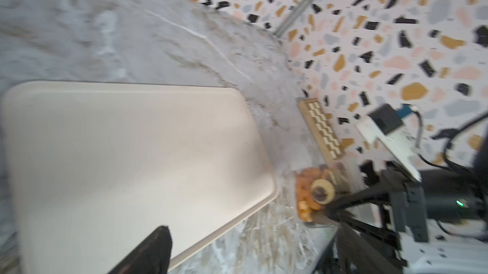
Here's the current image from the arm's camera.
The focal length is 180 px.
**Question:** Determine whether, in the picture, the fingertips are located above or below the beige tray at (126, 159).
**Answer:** In the picture, the fingertips are below the beige tray at (126, 159).

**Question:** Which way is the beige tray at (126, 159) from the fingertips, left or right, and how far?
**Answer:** It's 18.5 centimeters left.

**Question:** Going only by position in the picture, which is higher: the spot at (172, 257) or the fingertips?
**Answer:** In the picture, the fingertips appear higher than the spot at (172, 257).

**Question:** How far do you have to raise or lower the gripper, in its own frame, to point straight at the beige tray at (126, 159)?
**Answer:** You'd move 6.8 centimeters down.

